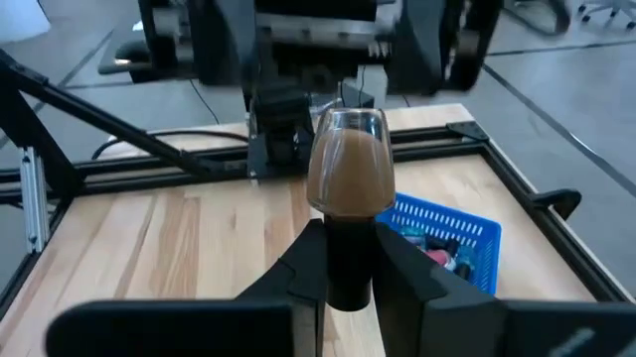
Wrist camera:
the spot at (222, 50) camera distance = 5.9in
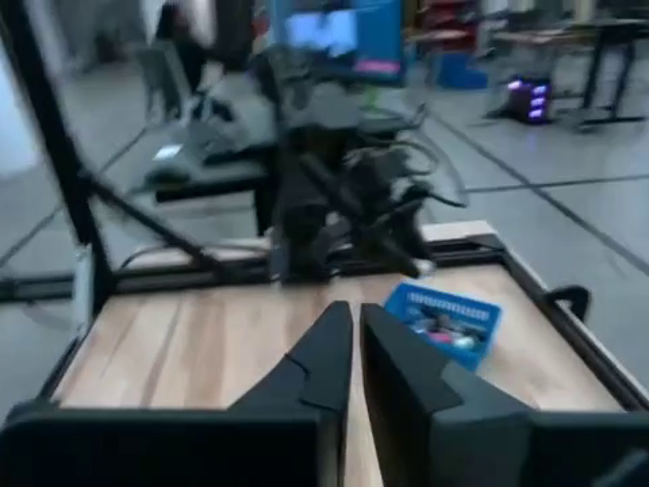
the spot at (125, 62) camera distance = 213.6in
